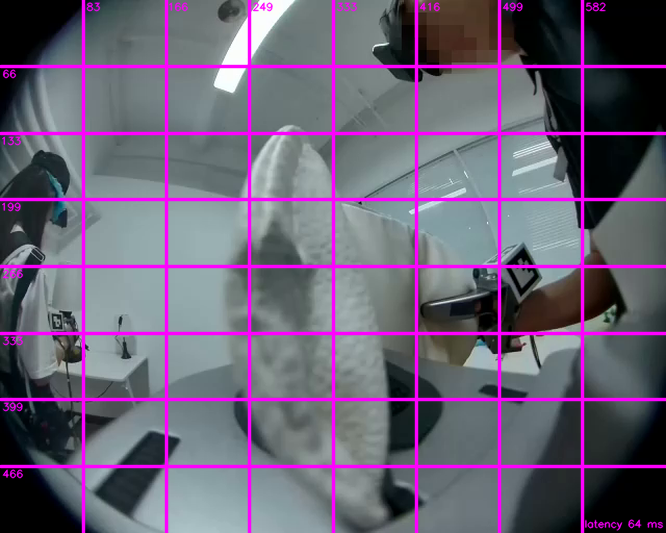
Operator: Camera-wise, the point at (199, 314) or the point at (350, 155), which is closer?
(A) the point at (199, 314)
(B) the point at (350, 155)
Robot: (A)
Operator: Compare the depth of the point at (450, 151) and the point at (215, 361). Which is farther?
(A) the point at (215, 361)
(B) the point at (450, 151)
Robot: (A)
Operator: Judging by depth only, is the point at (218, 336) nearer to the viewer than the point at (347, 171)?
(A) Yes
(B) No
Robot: (A)
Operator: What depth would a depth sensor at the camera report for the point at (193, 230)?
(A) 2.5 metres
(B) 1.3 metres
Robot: (B)
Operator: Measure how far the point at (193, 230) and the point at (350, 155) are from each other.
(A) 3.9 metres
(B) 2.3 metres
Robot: (B)
